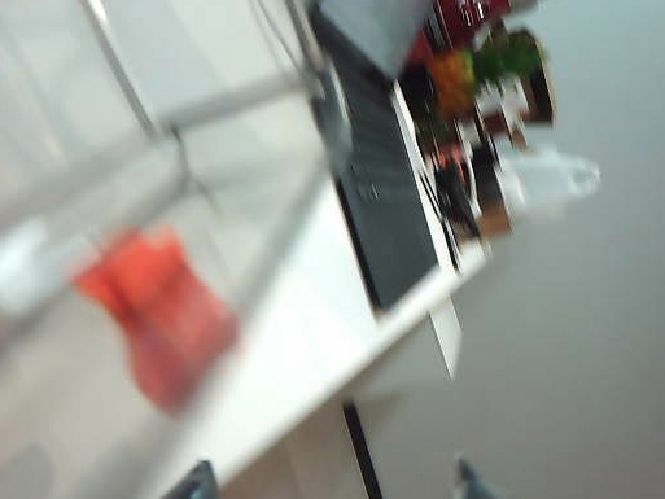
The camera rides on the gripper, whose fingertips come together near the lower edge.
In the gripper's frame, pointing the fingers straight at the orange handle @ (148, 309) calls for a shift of 6.9 cm to the left and 3.0 cm down.
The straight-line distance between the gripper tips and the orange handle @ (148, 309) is 11.7 cm.
